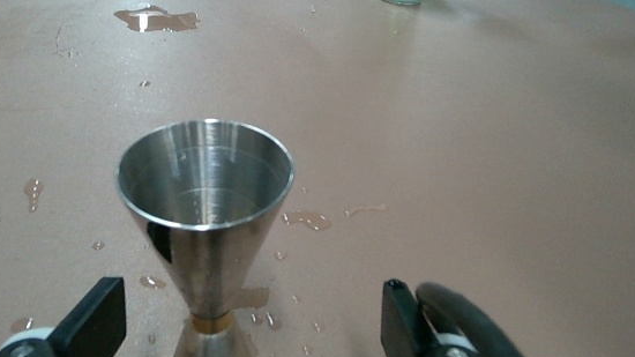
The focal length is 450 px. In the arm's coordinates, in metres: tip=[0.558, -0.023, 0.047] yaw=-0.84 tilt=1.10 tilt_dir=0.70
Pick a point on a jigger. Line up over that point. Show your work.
Jigger: at (204, 184)
Going straight down, the gripper lands at: (253, 303)
Gap right in the picture ≈ -0.017 m
Gap up in the picture ≈ 0.010 m
Picture right, in the arm's axes = (cos(yaw), sin(yaw)) = (cos(-0.84), sin(-0.84)) = (0.667, -0.745)
Picture up, in the arm's axes = (-sin(yaw), cos(yaw)) = (0.745, 0.667)
Move = gap right · picture right + gap up · picture up = -0.017 · (0.667, -0.745) + 0.010 · (0.745, 0.667) = (-0.004, 0.019) m
Target = tip + move = (0.558, -0.023) + (-0.004, 0.019) = (0.554, -0.004) m
Length of the move = √((-0.004)² + 0.019²) = 0.019 m
Lined up before the move (within 0.02 m)? 0.019 < 0.02, so yes
